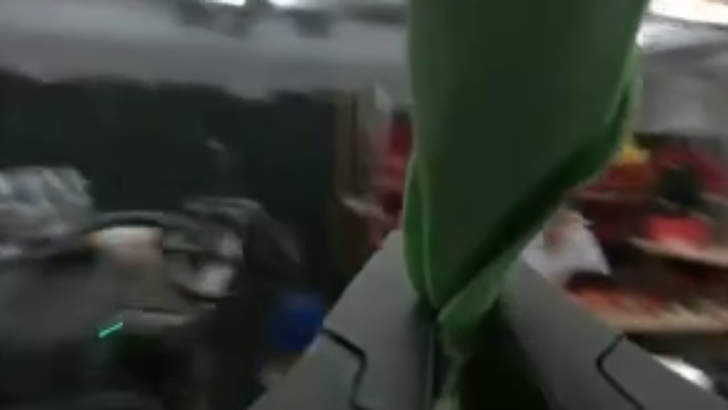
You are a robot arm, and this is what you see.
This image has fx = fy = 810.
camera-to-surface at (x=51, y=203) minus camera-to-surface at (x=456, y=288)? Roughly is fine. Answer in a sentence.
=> Along the viewing axis, the surface at (x=51, y=203) lies beyond the surface at (x=456, y=288) by 2.7 metres.
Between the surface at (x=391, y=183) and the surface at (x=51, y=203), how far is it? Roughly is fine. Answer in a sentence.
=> The distance separating the surface at (x=51, y=203) and the surface at (x=391, y=183) is roughly 2.0 metres.
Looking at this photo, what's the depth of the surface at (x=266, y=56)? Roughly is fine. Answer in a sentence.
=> The range from the camera to the surface at (x=266, y=56) is 4.7 metres.
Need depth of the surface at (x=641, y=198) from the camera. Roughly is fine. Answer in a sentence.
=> The surface at (x=641, y=198) lies at roughly 4.7 metres from the camera.
